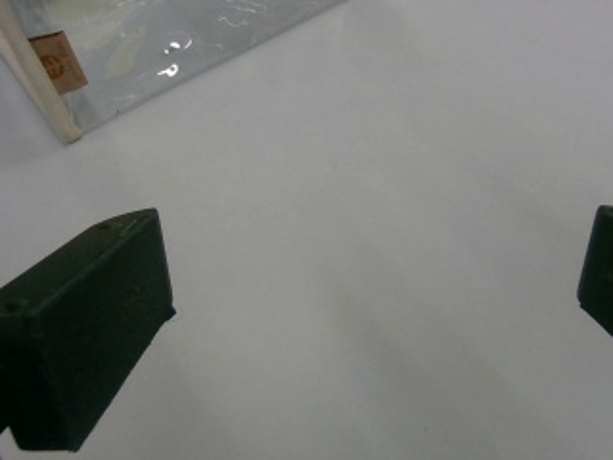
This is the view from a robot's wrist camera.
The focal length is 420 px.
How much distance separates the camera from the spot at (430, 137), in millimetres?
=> 234
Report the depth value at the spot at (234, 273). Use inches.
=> 8
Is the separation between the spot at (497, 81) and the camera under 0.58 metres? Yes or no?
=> yes
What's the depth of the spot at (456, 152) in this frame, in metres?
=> 0.23
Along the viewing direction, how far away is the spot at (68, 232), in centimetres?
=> 23
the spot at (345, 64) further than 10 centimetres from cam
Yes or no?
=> yes
